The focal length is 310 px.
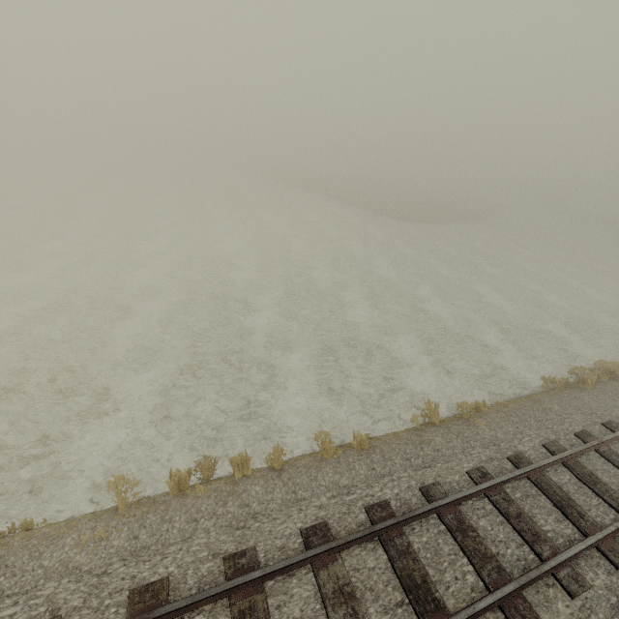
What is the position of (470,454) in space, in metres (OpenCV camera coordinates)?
(4.18, 3.75, 8.03)

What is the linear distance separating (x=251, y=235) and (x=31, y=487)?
21521mm

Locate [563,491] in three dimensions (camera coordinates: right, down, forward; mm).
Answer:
(5970, 4287, 7277)

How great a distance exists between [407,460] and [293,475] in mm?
2894

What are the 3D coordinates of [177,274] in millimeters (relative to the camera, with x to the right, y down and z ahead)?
(-7505, -2007, 17594)

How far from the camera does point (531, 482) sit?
7445mm

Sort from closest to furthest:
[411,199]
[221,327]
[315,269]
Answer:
[221,327] < [315,269] < [411,199]

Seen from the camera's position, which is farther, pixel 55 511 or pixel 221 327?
pixel 221 327

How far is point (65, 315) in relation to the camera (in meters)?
12.9

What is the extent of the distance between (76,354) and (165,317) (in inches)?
137

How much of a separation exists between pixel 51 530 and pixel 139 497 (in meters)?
1.57

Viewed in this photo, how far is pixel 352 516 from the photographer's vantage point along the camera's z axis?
20.4ft

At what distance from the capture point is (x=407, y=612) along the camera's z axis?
5035 mm

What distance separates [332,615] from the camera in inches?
191

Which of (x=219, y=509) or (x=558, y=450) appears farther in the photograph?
(x=558, y=450)

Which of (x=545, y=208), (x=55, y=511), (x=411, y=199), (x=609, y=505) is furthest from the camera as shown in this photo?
(x=545, y=208)

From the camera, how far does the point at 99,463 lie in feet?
24.8

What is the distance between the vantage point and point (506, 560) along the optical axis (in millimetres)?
5902

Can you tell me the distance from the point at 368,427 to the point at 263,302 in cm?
852

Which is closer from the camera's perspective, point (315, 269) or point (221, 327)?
point (221, 327)

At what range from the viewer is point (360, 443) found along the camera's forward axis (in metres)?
7.98
